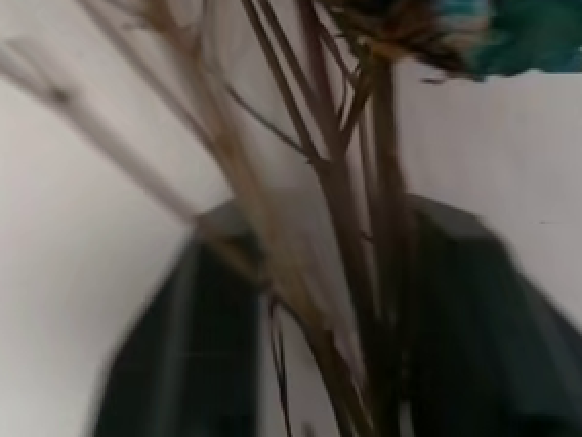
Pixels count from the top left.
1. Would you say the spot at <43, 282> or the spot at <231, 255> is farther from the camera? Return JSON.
{"value": "spot at <43, 282>"}
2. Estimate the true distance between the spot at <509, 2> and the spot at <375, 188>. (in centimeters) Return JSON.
{"value_cm": 3.0}
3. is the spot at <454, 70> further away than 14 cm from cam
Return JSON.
{"value": false}
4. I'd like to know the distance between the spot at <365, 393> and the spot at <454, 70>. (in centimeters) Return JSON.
{"value_cm": 4.2}
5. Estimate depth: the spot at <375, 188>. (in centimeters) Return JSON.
{"value_cm": 9.7}
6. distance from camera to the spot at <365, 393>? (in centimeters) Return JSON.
{"value_cm": 9.3}
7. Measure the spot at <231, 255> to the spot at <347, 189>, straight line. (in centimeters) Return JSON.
{"value_cm": 2.2}
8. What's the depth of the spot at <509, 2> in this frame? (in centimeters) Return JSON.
{"value_cm": 8.0}
